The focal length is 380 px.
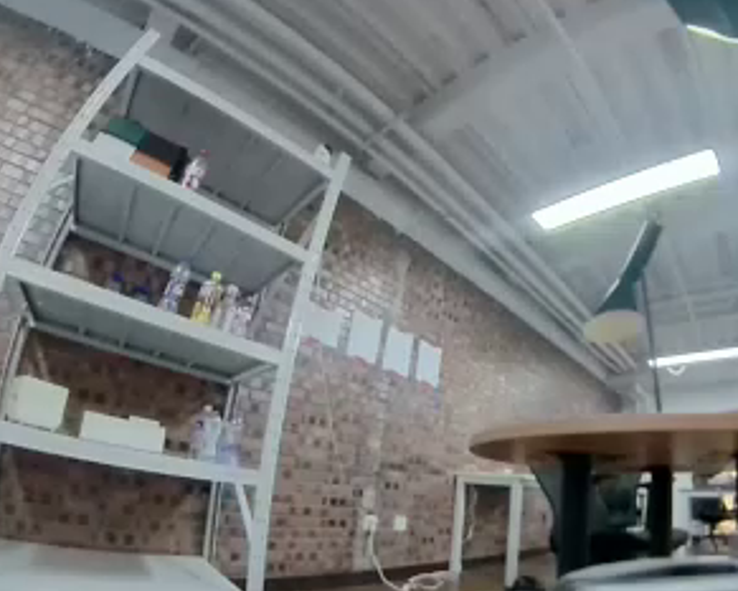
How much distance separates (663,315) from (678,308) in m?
0.21

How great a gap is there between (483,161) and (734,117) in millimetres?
1594

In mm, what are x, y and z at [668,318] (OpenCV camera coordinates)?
(3208, 69, 3389)

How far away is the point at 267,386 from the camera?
1.77 m

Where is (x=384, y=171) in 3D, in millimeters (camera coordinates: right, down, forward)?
(76, -770, 2459)

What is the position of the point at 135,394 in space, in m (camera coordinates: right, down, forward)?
(-0.928, 0.331, 1.442)

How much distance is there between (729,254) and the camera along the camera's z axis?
2.42 meters

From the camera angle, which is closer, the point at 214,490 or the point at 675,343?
the point at 214,490

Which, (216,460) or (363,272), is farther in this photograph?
(363,272)

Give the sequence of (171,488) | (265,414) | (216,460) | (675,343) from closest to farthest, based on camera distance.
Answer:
(216,460), (171,488), (265,414), (675,343)

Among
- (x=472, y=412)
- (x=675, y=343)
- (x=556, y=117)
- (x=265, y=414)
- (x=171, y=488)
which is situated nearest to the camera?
(x=171, y=488)

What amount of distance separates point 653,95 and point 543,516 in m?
3.06

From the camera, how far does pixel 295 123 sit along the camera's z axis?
2.32 m

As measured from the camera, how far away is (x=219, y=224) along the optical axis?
53.80 inches

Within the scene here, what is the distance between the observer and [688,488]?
2.97 metres

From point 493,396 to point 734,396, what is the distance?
3.45 m

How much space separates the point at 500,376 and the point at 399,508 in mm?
1371

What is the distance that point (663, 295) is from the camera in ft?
10.30

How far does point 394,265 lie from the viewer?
244.5cm

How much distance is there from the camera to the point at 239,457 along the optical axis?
1.14 m

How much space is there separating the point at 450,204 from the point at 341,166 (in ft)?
3.32

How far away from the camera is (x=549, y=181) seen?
2.54m

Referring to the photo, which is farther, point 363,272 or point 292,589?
point 363,272
